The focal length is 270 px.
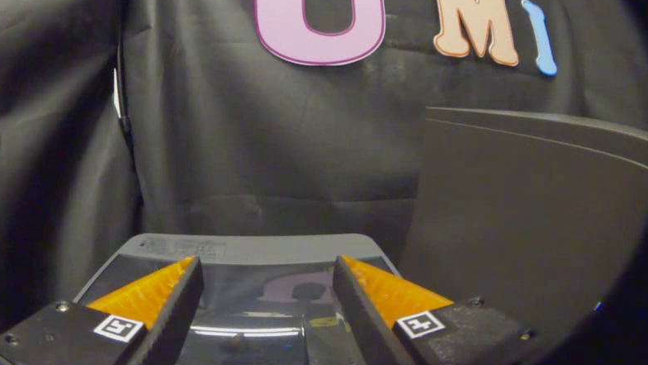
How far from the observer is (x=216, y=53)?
43.6 centimetres

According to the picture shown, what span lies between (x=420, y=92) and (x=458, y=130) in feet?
1.035

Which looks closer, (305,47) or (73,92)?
(73,92)

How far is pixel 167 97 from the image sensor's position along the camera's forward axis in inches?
15.62

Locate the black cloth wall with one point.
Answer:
(27,116)

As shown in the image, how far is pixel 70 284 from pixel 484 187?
568 mm

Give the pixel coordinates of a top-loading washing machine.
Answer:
[234,248]

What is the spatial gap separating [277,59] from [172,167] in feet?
1.032

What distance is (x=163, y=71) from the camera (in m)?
0.372

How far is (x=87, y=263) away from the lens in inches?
11.79

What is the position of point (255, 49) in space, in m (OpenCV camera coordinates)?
(-0.123, -0.292, 0.447)

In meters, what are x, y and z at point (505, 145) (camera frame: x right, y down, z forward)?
(0.154, -0.028, 0.187)

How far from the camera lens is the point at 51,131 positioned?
0.767 feet

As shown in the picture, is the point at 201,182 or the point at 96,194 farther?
the point at 201,182

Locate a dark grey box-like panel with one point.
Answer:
[522,207]

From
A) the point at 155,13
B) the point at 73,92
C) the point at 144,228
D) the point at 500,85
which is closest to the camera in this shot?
the point at 73,92

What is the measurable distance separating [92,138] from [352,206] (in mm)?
542

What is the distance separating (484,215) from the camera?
219 mm

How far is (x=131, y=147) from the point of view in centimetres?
40.6

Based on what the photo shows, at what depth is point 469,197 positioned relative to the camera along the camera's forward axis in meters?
0.242
